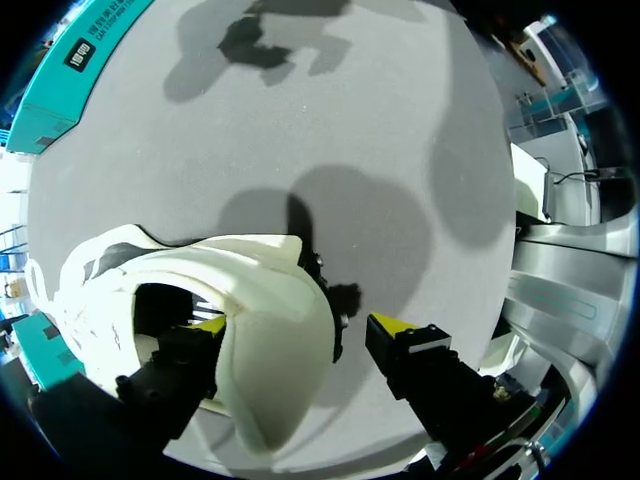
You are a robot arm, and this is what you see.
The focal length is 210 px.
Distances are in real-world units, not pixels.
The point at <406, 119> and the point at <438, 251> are 0.12 m apart.
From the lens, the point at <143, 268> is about 0.07 m away.
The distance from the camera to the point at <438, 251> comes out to 0.16 m.
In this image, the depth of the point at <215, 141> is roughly 0.15 m.
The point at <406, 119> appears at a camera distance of 0.15 m.
